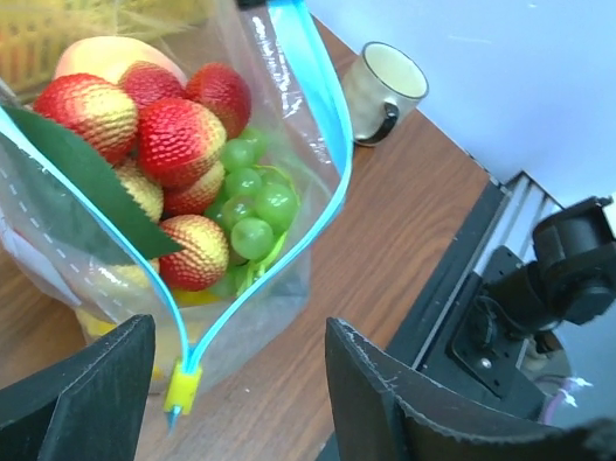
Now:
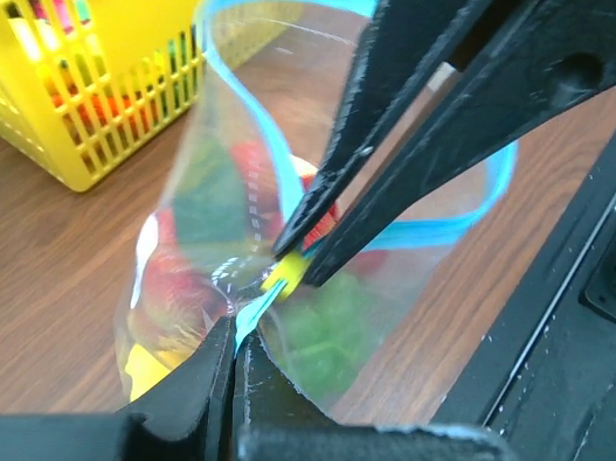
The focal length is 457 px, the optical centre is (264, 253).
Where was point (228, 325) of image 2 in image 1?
moved
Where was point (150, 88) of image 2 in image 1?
[31, 27]
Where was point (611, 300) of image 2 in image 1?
[472, 355]
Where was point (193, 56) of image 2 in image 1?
[94, 9]
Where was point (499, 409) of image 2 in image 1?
hidden
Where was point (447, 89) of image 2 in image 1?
moved
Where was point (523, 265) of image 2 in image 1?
[401, 312]
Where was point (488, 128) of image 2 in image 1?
moved
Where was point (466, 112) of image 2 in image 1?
moved
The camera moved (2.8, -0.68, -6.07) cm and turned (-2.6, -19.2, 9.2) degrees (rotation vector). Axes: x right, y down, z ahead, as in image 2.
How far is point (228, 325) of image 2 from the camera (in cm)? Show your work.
Match in image 1: it moved, so can't triangulate
Depth by eye ≈ 13.7 cm
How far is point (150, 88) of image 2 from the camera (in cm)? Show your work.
Match in image 1: (31, 27)
Lens distortion: small
Corrected for the turn = (31, 27) rotated by (2.6, 19.2, -9.2) degrees = (168, 53)
Shift in y = 53 - 88 = -35 px
Pixels from centre = 53 - 253 = -200 px
Depth = (focal length * move down - pixels from centre * move ahead) / shift = (457 * (-0.68) - (-200) * (-6.07)) / (-35) = (-310.76 - 1214) / (-35) = -1524.76 / (-35) = 43.6 cm
